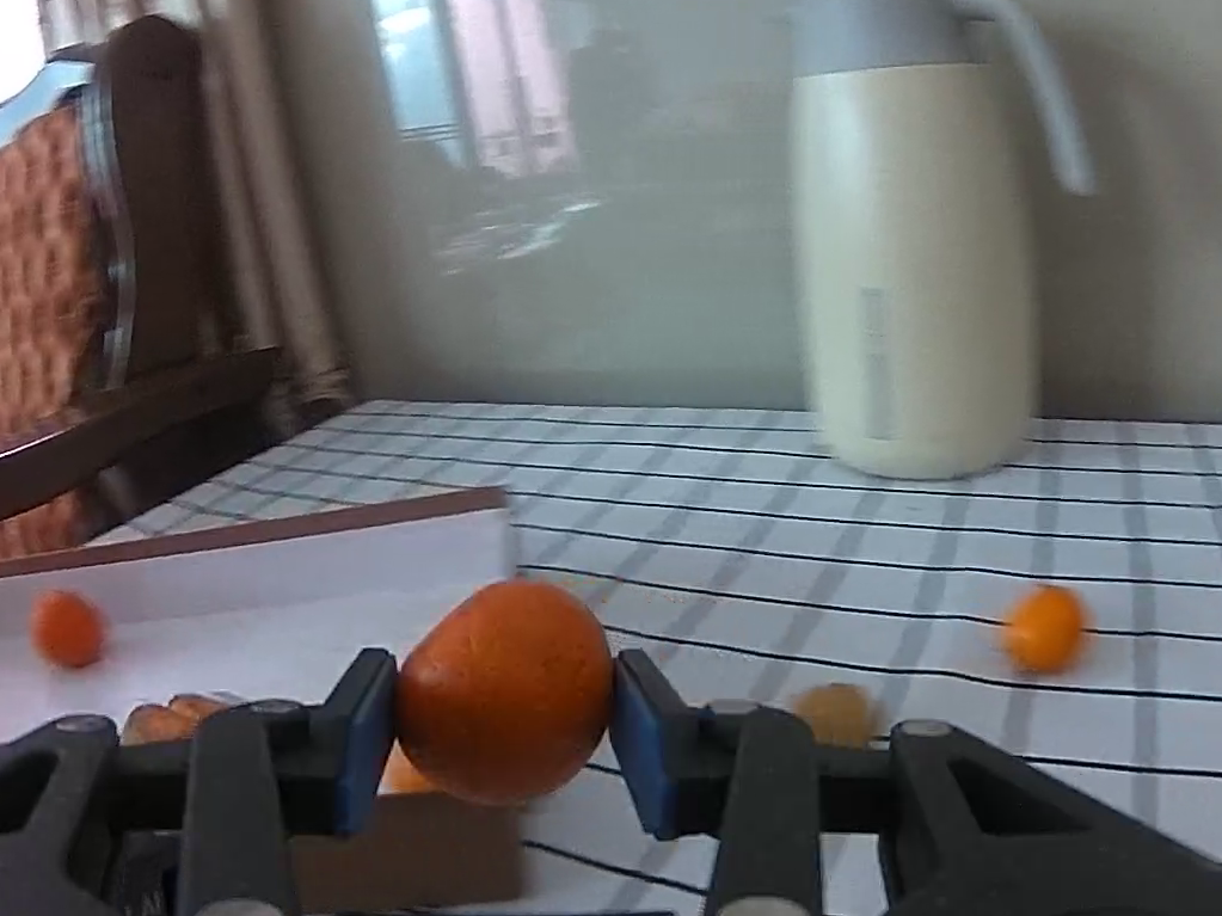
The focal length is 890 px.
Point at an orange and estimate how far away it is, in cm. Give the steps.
Pixel: (502, 701)
Endpoints: (426, 779), (590, 615)
Size in the image = √((590 − 426)² + (779 − 615)²) = 232 px
Physical size ≈ 3.5 cm
Distance from the camera = focal length × physical size / size in the image = 890 × 3.5 / 232 = 13.4 cm
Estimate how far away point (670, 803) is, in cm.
9.3
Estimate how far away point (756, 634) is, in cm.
34.6
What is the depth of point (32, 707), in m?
0.373
